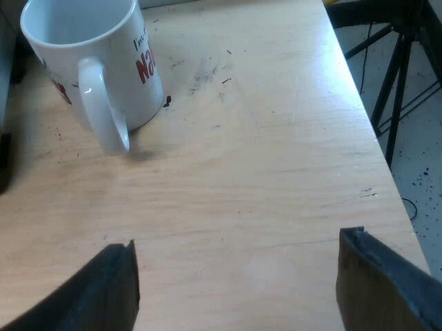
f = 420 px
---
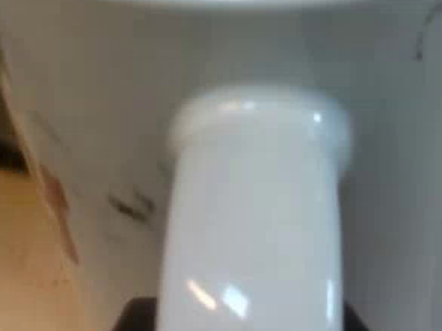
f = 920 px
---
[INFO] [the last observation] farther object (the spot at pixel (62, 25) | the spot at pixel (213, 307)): spot at pixel (62, 25)
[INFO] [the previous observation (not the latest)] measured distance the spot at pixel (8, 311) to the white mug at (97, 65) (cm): 17.3
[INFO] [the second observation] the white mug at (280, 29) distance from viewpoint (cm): 9.1
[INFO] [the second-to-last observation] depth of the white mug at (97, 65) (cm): 28.3
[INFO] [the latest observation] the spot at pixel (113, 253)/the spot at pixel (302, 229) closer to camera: spot at pixel (302, 229)
